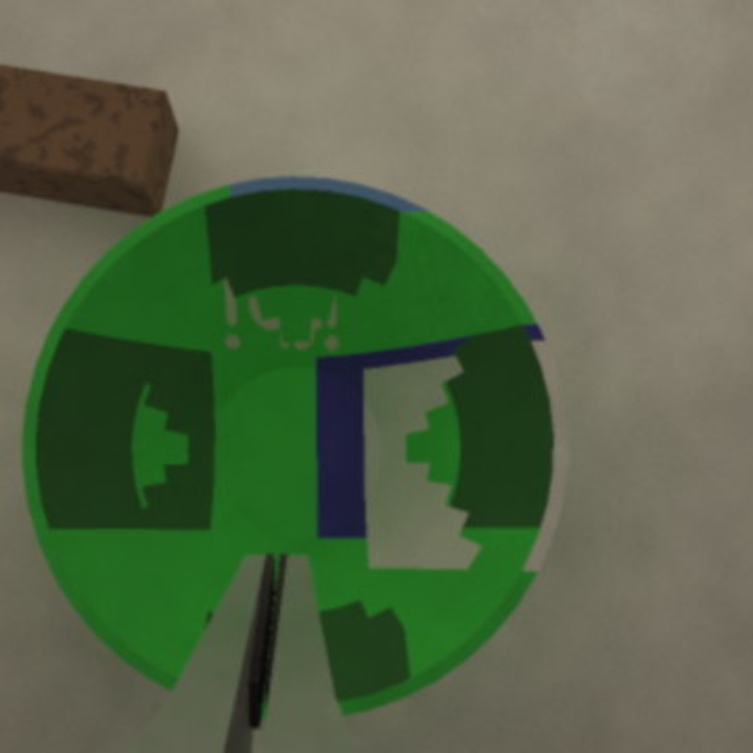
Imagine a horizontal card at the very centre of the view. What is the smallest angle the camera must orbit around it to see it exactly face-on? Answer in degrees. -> 11
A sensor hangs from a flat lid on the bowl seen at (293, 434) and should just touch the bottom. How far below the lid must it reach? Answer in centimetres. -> 3.1
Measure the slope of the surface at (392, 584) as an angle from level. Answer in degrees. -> 47
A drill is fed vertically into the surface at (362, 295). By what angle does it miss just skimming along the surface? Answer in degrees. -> 43
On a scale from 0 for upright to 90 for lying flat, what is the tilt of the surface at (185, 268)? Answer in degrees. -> 40
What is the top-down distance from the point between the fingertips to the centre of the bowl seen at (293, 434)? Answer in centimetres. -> 2.3
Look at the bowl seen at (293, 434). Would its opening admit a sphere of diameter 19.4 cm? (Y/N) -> N
